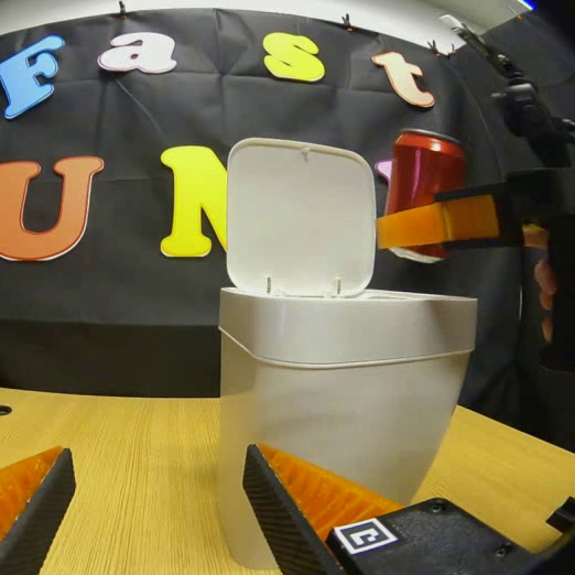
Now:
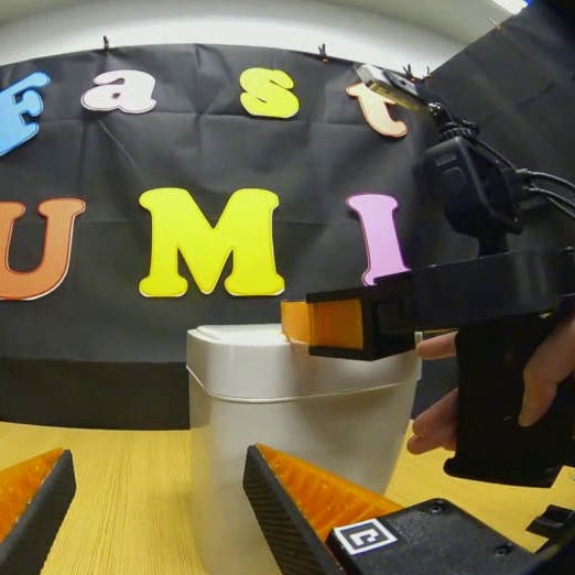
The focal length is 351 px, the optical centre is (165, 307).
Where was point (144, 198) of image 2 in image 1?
[166, 156]
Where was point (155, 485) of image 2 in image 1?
[178, 460]
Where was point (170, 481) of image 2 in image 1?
[193, 456]
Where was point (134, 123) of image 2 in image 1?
[154, 83]
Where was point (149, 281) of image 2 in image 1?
[171, 240]
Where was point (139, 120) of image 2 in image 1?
[159, 80]
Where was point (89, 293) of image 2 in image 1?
[108, 253]
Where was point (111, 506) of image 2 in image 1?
[132, 479]
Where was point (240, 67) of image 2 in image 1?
[263, 32]
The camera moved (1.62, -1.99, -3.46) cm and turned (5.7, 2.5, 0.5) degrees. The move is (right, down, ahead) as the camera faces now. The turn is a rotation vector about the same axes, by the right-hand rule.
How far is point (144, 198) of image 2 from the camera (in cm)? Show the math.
Same point in image 1: (166, 156)
Lens distortion: too large to triangulate
Depth ≈ 80.9 cm
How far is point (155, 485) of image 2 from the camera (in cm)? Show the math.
Same point in image 1: (178, 460)
Lens distortion: too large to triangulate
Depth ≈ 48.2 cm
